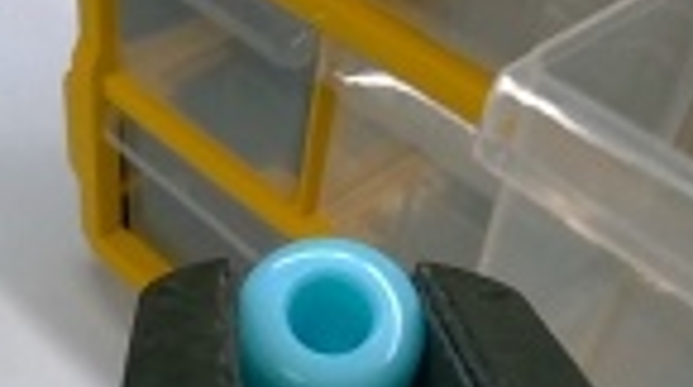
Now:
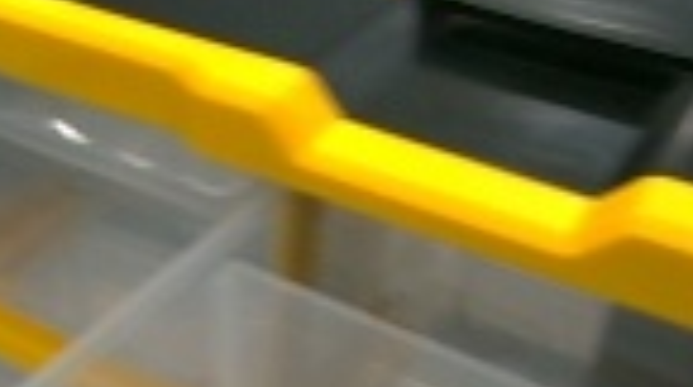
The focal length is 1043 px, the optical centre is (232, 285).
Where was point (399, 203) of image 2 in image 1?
out of view
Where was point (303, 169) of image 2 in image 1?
out of view
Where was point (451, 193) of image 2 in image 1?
out of view
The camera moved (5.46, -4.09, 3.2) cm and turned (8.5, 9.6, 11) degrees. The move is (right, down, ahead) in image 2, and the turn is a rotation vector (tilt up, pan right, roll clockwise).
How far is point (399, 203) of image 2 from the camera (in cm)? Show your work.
Same point in image 1: out of view, so can't triangulate
Depth ~ 18.4 cm
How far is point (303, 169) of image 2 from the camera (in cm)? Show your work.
Same point in image 1: out of view, so can't triangulate
Depth ~ 19.2 cm
